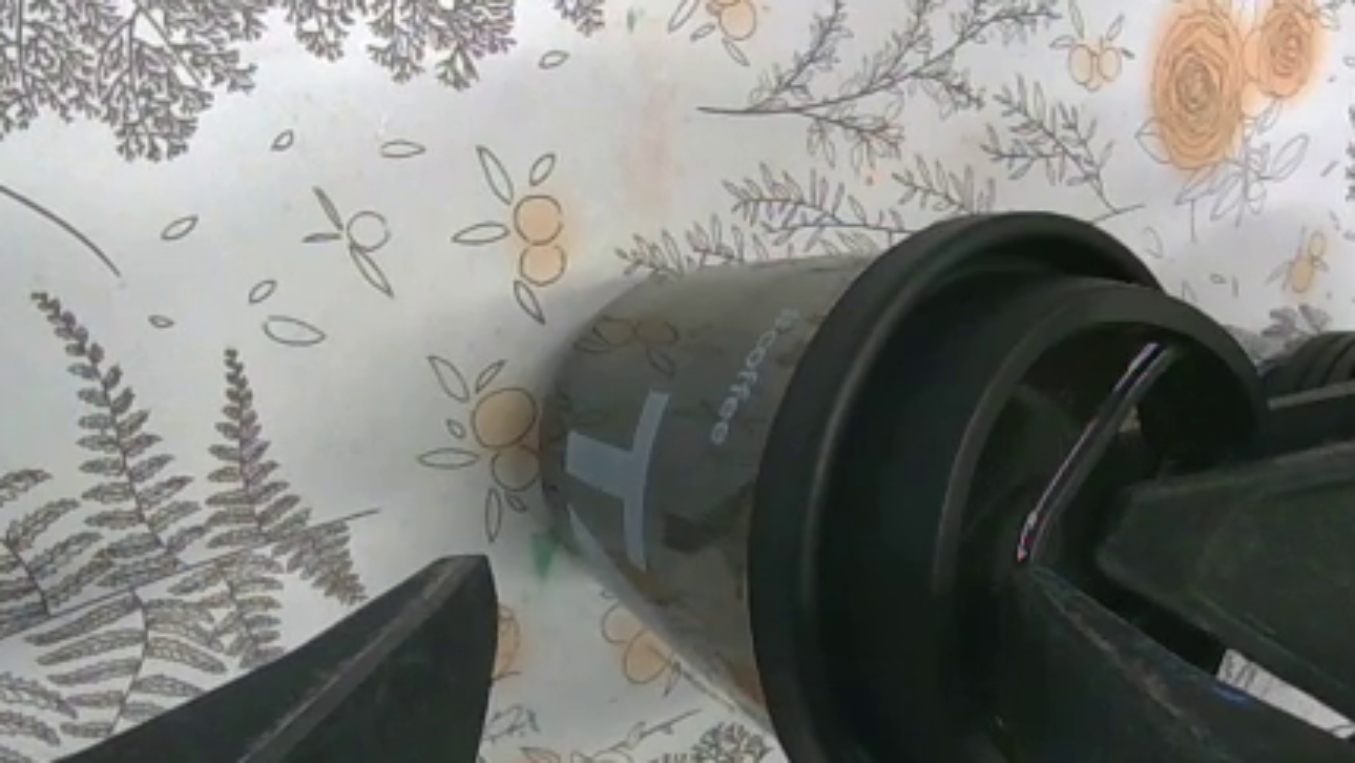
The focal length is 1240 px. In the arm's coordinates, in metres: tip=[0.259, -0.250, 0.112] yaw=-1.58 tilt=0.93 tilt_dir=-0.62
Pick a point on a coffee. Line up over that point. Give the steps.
Coffee: pixel (669, 468)
Going straight down, the gripper lands at: (742, 595)
Error right in the picture ≈ 0.011 m (as if seen from straight overhead; perspective puts the point's pixel left of the landing spot)
Error up in the picture ≈ 0.010 m
Picture right, in the arm's axes = (cos(yaw), sin(yaw)) = (cos(-1.58), sin(-1.58)) = (-0.009, -1.000)
Picture up, in the arm's axes = (-sin(yaw), cos(yaw)) = (1.000, -0.009)
Move = error right × picture right + error up × picture up = 0.011 × (-0.009, -1.000) + 0.010 × (1.000, -0.009) = (0.010, -0.011) m
Goal = tip + move = (0.259, -0.250) + (0.010, -0.011) = (0.269, -0.261) m
Length of the move = √(0.010² + (-0.011)²) = 0.015 m
Lined up to begin with (within 0.02 m)? 0.015 < 0.02, so yes
